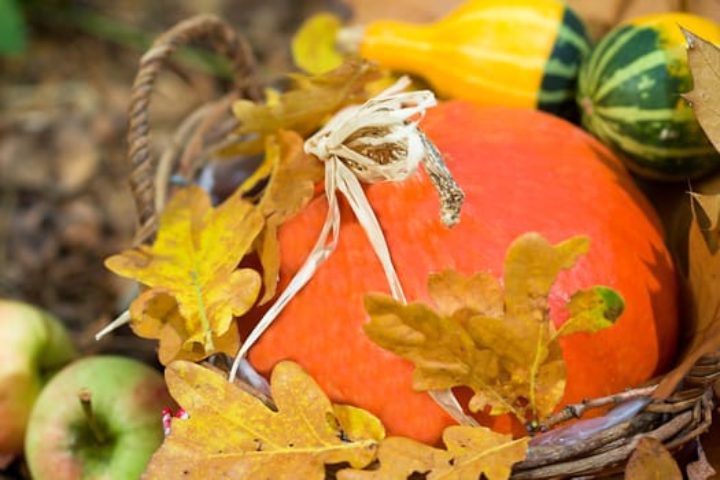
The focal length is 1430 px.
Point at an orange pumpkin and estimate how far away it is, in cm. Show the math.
Location: (493, 217)
Edge pixels: (250, 353), (653, 213)
Size in pixels = √((653 − 250)² + (353 − 213)²) = 427 px
True size ≈ 19.1 cm
Distance = focal length × true size ÷ size in pixels = 1430 × 19.1 ÷ 427 = 64.0 cm
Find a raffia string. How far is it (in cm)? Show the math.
Location: (370, 162)
Edge pixels: (233, 379), (403, 77)
Size in pixels = √((403 − 233)² + (379 − 77)²) = 347 px
True size ≈ 15.3 cm
Distance = focal length × true size ÷ size in pixels = 1430 × 15.3 ÷ 347 = 63.1 cm
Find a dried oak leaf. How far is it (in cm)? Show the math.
Location: (494, 329)
Edge pixels: (381, 346), (623, 302)
Size in pixels = √((623 − 381)² + (346 − 302)²) = 246 px
True size ≈ 10.0 cm
Distance = focal length × true size ÷ size in pixels = 1430 × 10.0 ÷ 246 = 58.1 cm
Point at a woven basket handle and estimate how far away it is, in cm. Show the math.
Location: (144, 95)
Edge pixels: (136, 243), (216, 18)
Size in pixels = √((216 − 136)² + (243 − 18)²) = 239 px
True size ≈ 12.0 cm
Distance = focal length × true size ÷ size in pixels = 1430 × 12.0 ÷ 239 = 71.8 cm
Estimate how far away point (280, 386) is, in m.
0.605
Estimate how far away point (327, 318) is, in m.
0.632
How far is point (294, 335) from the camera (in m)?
0.639
